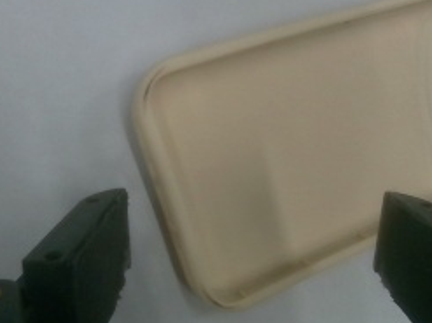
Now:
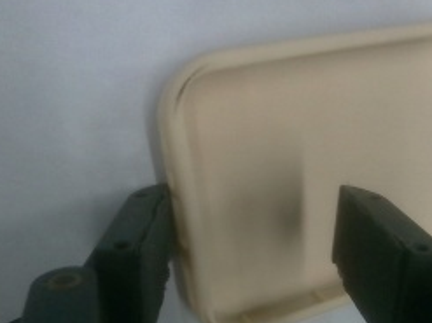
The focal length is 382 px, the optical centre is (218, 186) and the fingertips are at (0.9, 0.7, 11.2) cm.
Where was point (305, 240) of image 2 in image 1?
[283, 215]
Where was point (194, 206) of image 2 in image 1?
[176, 190]
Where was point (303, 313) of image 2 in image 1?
[294, 278]
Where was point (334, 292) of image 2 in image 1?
[321, 257]
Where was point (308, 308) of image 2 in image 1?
[298, 272]
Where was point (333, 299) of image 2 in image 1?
[317, 263]
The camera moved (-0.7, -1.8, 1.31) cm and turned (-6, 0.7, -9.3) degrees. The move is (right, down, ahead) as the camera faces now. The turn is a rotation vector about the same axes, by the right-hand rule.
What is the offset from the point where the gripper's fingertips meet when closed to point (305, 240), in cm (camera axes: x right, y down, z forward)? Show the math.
Same point in image 1: (283, 215)
Lens distortion: small
Corrected for the turn = (283, 215) rotated by (6, -0.7, 9.3) degrees = (276, 185)
Parallax in y = 185 − 240 = -55 px
Pixels from centre = 185 − 186 = -1 px
Depth = (focal length × move down − pixels from centre × move ahead) / parallax = (382 × (-1.8) − (-1) × 1.31) / (-55) = (-687.6 − (-1.31)) / (-55) = -686.29 / (-55) = 12.5 cm
Right of the camera = (x − centre x) × depth / focal length = (305 − 218) × 12.5 / 382 = 2.8 cm
Down from the camera = (y − centre y) × depth / focal length = (240 − 186) × 12.5 / 382 = 1.8 cm
Offset = (right, down, depth) − fingertips = (2.8, 1.8, 12.5) − (0.9, 0.7, 11.2) = (1.9, 1.1, 1.3) cm
Between the fingers? maybe
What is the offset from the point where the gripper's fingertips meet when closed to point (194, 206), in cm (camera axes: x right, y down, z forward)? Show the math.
Same point in image 1: (176, 190)
Lens distortion: small
Corrected for the turn = (176, 190) rotated by (6, -0.7, 9.3) degrees = (174, 143)
Parallax in y = 143 − 206 = -63 px
Pixels from centre = 143 − 186 = -43 px
Depth = (focal length × move down − pixels from centre × move ahead) / parallax = (382 × (-1.8) − (-43) × 1.31) / (-63) = (-687.6 − (-56.33)) / (-63) = -631.27 / (-63) = 10.0 cm
Right of the camera = (x − centre x) × depth / focal length = (194 − 218) × 10.0 / 382 = -0.6 cm
Down from the camera = (y − centre y) × depth / focal length = (206 − 186) × 10.0 / 382 = 0.5 cm
Offset = (right, down, depth) − fingertips = (-0.6, 0.5, 10.0) − (0.9, 0.7, 11.2) = (-1.5, -0.2, -1.2) cm
Between the fingers? yes
